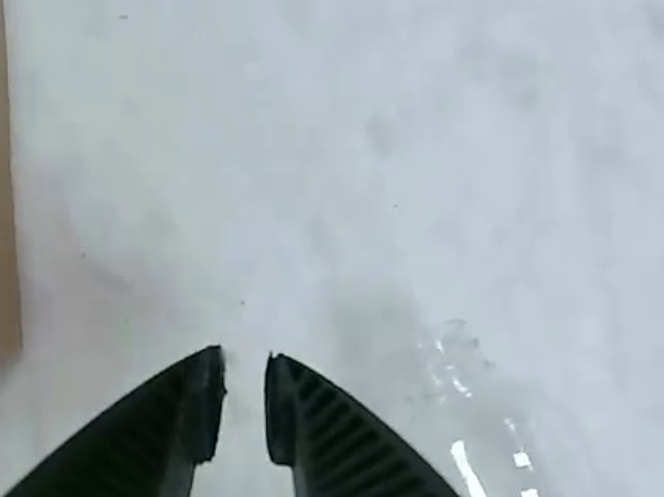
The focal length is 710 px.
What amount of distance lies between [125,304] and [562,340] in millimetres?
109

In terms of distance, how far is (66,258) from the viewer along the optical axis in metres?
0.180

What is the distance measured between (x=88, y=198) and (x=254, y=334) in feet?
0.181

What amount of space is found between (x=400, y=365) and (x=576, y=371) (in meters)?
0.042

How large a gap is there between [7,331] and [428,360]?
10.3cm

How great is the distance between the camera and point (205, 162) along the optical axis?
18.0 cm

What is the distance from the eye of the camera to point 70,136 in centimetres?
18.2

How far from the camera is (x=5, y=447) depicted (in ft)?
0.577

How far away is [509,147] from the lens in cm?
17.7

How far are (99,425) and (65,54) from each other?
11.2 centimetres

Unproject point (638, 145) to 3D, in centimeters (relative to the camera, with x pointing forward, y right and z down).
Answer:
(17.6, 7.2, -2.4)

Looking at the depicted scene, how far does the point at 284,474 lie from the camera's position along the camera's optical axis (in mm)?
175

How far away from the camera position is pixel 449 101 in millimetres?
178

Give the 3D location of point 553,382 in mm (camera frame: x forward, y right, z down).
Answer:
(174, 53, 33)

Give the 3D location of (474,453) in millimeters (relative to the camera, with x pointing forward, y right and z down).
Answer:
(174, 35, 50)

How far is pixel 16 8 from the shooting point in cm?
18.4

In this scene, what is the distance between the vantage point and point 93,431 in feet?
0.352

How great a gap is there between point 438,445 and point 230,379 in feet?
0.177
